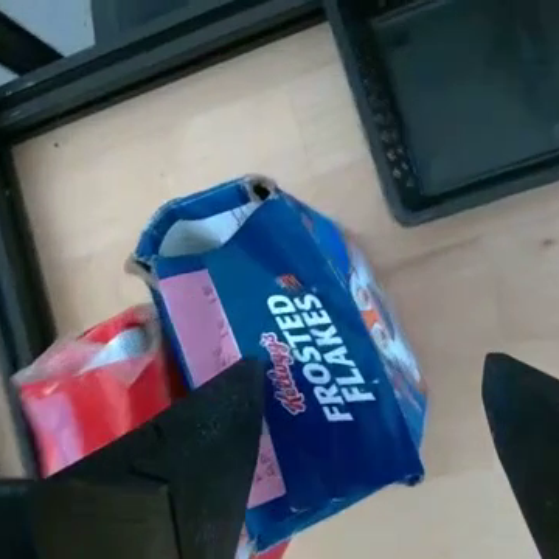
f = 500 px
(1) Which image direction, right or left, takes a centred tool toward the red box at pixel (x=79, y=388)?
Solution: left
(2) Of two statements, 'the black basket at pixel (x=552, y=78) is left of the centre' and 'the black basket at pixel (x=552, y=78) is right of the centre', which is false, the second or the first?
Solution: the first
